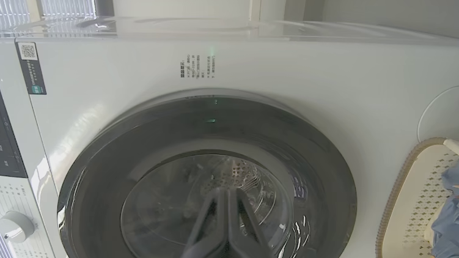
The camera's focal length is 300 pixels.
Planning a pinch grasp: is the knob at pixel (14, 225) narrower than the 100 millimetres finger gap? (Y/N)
Y
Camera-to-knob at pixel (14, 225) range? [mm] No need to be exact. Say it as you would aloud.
four hundred ninety-four millimetres
